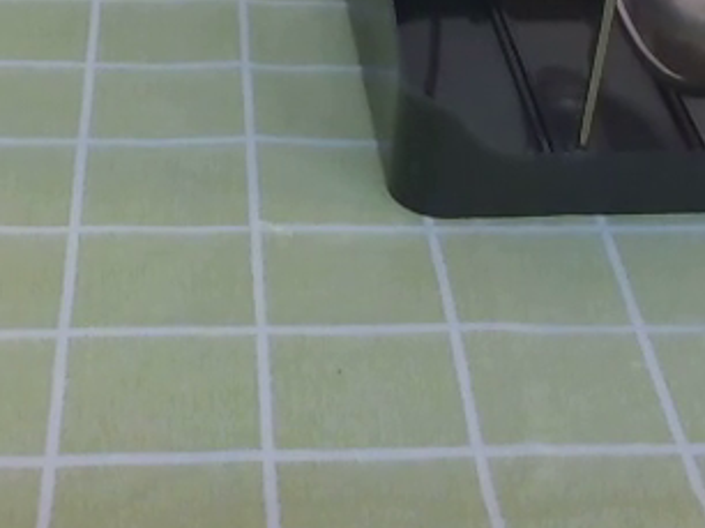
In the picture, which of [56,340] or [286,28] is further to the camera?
[286,28]

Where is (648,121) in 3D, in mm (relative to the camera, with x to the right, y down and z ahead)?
(95, -46, 445)

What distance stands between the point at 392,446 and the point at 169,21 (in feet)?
0.667

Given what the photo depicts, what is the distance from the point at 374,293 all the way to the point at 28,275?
9.1 centimetres

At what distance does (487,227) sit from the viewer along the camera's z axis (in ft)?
1.294

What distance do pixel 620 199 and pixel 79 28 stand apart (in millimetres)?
191

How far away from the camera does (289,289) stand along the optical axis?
0.369 metres

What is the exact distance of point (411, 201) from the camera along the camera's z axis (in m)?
0.396

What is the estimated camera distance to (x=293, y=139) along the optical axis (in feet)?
1.386

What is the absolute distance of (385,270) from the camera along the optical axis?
0.377m

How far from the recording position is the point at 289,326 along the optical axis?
35.8cm

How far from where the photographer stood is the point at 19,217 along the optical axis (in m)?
0.385

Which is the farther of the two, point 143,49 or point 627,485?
point 143,49

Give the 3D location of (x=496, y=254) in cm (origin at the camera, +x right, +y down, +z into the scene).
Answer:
(4.0, -0.3, 38.6)

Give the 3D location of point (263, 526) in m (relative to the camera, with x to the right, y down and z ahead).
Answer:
(-0.020, 0.058, 0.307)

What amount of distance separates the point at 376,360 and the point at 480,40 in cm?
16.8

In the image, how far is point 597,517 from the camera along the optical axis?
31.6 cm

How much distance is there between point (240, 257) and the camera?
1.242ft

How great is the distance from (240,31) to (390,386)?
0.174 m

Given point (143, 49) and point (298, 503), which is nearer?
point (298, 503)

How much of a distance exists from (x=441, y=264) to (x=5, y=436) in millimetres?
126
